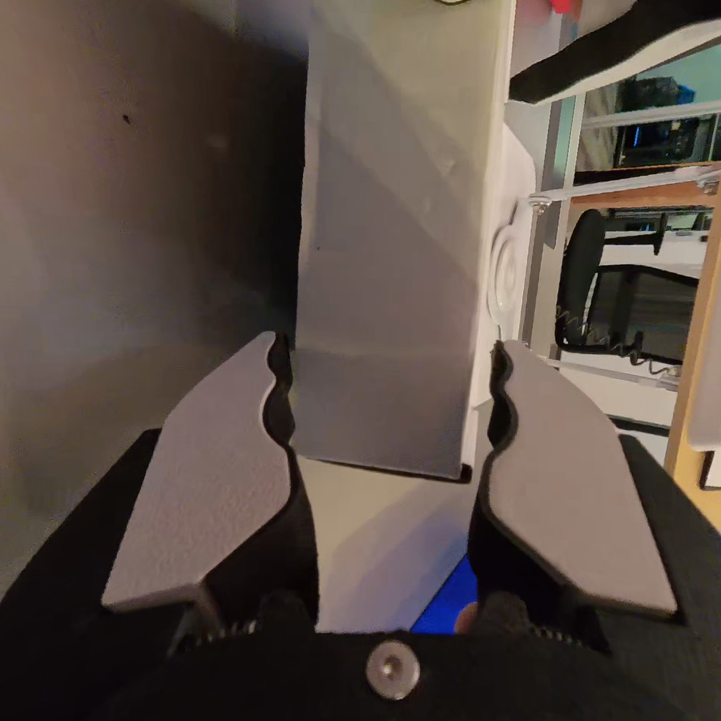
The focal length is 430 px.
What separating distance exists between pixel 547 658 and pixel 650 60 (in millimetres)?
216

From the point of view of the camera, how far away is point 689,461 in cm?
27.3

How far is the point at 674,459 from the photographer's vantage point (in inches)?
10.74

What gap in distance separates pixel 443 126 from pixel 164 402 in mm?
112

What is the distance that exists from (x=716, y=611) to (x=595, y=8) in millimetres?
216

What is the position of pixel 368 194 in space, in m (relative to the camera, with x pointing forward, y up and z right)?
(0.118, 0.044, 0.003)

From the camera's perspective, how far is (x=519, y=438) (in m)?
0.085

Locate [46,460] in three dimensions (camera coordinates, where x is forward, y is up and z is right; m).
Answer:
(0.113, -0.025, -0.077)

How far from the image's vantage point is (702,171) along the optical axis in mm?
270

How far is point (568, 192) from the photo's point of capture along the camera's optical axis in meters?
0.353

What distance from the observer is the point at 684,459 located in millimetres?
272

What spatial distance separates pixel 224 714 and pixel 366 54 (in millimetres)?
137

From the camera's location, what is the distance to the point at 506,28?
0.360ft

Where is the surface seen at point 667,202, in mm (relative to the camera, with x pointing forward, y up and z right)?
(2238, 848, 1672)

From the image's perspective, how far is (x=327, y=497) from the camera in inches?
8.38

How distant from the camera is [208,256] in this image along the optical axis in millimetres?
143
